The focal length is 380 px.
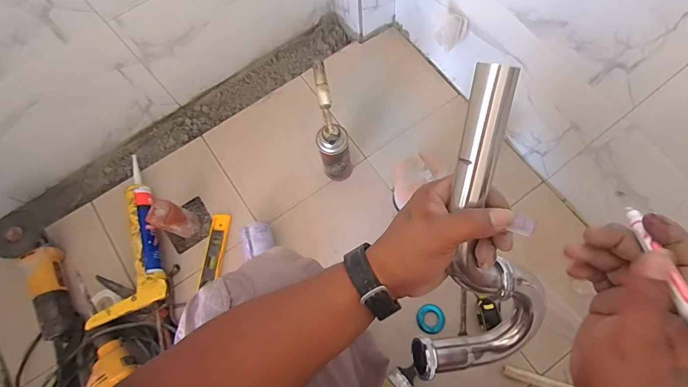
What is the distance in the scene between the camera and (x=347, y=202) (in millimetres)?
911

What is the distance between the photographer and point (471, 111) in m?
0.288

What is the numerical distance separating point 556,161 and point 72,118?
104.7 centimetres

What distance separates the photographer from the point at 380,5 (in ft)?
3.163

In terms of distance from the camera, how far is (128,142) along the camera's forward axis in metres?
0.988

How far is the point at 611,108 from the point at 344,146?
0.471 m

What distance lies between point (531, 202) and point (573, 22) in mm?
417

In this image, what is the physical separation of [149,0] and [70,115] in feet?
1.000

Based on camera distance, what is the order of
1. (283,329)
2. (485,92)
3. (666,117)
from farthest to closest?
(666,117) > (283,329) > (485,92)

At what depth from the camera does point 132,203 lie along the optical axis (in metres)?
0.883

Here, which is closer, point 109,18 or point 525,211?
point 109,18

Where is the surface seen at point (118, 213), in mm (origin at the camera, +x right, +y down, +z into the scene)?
(-550, 50, 954)

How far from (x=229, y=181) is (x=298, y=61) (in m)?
0.398

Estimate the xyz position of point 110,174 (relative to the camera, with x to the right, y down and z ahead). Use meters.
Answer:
(-0.610, -0.050, 1.021)

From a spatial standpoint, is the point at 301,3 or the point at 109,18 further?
the point at 301,3

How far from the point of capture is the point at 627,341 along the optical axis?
0.766 ft

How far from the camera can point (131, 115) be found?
93.4 cm

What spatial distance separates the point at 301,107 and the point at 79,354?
0.712 metres

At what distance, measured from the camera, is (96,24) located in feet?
2.390

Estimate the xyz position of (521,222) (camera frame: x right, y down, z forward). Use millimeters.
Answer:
(140, 23, 293)

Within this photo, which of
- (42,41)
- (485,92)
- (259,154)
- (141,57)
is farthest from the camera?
(259,154)

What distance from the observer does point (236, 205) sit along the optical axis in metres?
0.921

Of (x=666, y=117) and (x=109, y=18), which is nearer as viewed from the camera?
(x=666, y=117)
